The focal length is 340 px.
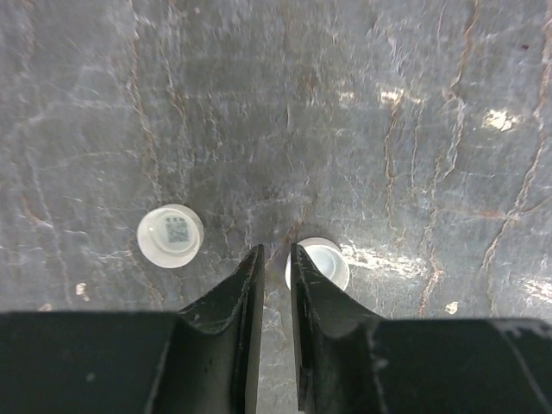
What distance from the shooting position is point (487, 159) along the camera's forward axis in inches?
6.38

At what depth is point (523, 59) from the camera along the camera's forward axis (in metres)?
0.15

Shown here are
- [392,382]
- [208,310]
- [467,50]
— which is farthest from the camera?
[467,50]

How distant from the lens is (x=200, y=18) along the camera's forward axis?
0.15 meters

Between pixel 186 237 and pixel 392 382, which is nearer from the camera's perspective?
pixel 392 382

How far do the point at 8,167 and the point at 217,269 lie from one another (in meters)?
0.12

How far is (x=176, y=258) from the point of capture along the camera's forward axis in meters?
0.17

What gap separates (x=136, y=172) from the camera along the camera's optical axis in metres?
0.17

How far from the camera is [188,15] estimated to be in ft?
0.50

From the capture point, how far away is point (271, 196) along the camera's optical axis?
0.17m

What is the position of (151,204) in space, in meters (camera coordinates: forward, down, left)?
(0.173, -0.002, 0.067)

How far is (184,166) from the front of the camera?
0.17 m

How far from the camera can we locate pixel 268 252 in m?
0.18

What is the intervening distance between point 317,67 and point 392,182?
6.5 cm

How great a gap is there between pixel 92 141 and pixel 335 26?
129mm

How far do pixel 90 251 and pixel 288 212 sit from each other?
10.9 cm

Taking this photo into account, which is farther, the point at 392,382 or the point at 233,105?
the point at 233,105

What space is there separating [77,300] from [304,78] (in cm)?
17.0

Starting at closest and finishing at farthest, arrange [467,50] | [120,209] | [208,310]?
[208,310], [467,50], [120,209]

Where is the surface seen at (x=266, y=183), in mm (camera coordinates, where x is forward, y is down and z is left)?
(168, -13, 7)

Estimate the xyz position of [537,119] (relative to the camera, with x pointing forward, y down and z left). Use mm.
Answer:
(157, -42, -121)

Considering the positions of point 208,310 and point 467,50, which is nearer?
point 208,310

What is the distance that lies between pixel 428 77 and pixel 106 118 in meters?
0.15
